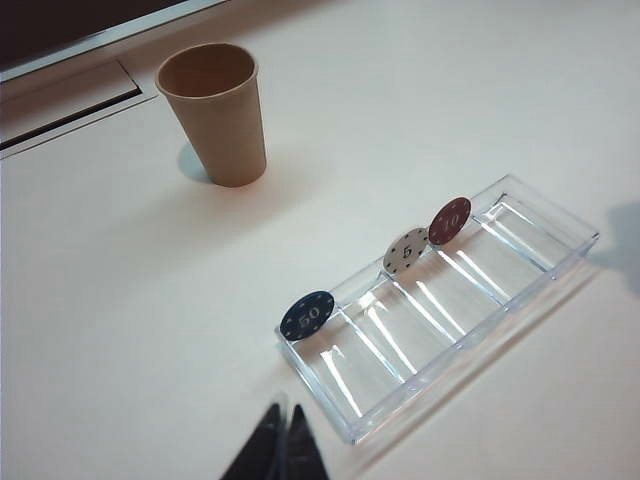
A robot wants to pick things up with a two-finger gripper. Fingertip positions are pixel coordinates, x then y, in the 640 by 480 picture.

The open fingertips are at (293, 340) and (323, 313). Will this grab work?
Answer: No

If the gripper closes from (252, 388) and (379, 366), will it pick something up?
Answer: No

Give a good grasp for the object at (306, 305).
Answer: [[290, 297], [332, 356]]

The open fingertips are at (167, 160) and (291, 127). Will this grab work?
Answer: No

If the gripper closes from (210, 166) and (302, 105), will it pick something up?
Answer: No

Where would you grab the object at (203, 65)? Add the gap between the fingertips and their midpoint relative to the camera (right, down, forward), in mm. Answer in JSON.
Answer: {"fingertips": [[159, 120], [273, 90]], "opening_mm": 90, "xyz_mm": [-86, -105, 352]}

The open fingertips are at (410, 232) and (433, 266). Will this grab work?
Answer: Yes

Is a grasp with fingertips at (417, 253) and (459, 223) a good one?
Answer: No

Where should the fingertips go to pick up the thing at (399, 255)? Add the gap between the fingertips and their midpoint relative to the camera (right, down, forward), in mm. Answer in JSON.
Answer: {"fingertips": [[406, 221], [466, 261]], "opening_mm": 53, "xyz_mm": [76, 0, 321]}

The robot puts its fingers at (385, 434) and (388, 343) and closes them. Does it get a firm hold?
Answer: No

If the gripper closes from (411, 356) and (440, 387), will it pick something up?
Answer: Yes

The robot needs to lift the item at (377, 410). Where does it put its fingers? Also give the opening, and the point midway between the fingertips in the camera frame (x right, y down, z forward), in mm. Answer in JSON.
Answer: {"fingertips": [[406, 361], [429, 394]], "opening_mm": 22, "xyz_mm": [52, 80, 266]}

